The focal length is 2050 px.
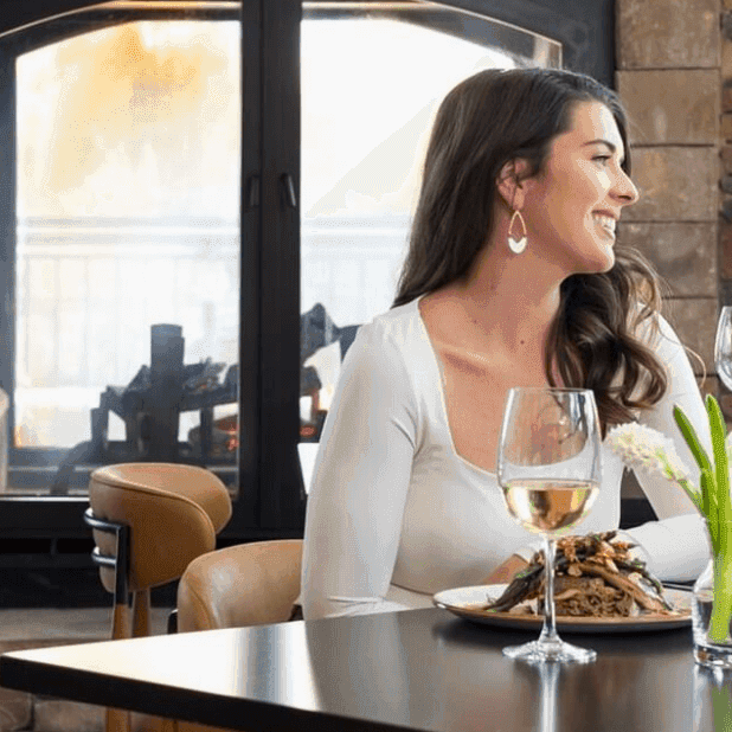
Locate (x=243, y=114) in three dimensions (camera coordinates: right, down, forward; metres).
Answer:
(-0.29, -0.59, 4.80)

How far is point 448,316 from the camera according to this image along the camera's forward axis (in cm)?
265

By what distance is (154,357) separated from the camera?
4.86 metres

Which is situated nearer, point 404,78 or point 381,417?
point 381,417

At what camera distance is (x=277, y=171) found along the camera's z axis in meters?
4.81

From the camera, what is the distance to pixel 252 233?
4.82 metres

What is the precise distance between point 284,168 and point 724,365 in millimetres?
2743

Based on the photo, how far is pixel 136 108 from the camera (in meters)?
4.81

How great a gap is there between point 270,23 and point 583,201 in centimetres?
229

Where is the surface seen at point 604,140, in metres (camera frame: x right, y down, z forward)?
(0.31, -0.30, 2.69)

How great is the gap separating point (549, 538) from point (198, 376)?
307 centimetres

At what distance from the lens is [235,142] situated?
15.8ft

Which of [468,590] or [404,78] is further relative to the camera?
[404,78]

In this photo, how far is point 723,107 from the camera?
4.82m

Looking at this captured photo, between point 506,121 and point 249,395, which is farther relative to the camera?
point 249,395

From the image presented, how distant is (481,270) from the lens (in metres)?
2.68

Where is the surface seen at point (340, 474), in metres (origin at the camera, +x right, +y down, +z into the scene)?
(-0.03, 0.13, 2.44)

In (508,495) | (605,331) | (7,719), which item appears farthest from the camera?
(7,719)

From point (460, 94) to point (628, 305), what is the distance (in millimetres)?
366

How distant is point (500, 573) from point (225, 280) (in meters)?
2.63

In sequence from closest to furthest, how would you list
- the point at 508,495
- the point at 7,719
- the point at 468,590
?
the point at 508,495
the point at 468,590
the point at 7,719

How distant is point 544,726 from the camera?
5.23ft

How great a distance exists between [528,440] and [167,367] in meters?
3.11
